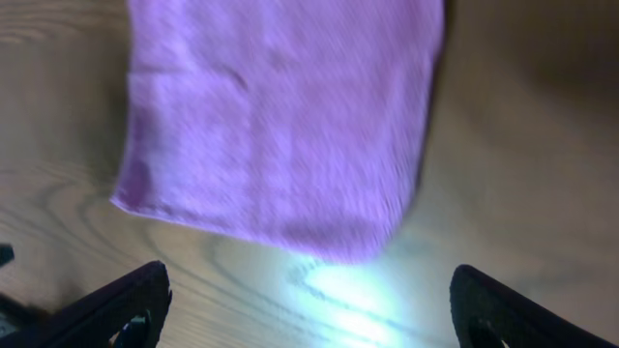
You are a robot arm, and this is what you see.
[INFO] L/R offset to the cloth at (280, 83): left 0.9 in
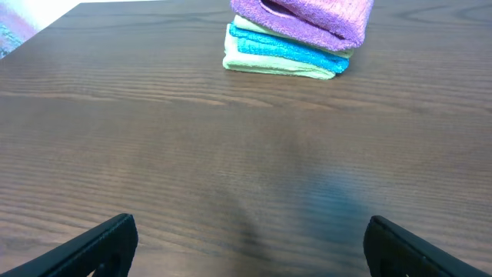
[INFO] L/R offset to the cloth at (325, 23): right 3.4 in
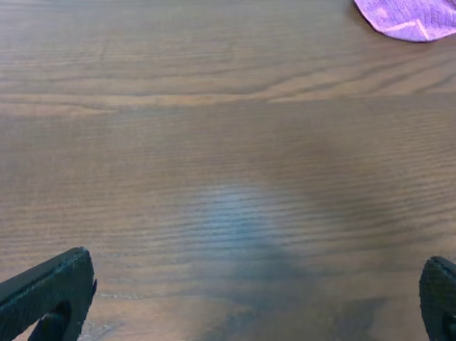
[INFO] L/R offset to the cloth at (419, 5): right 7.1 in
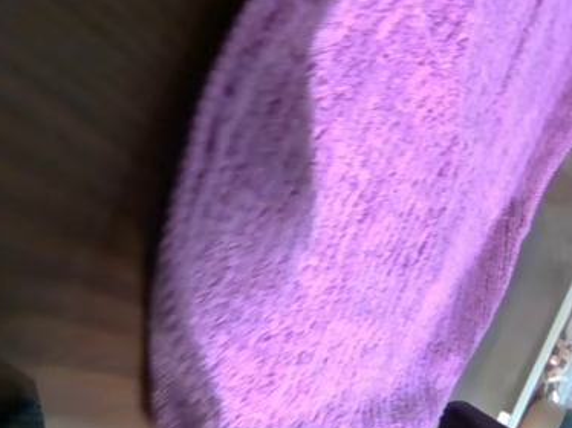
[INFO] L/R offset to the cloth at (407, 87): right 2.2 in
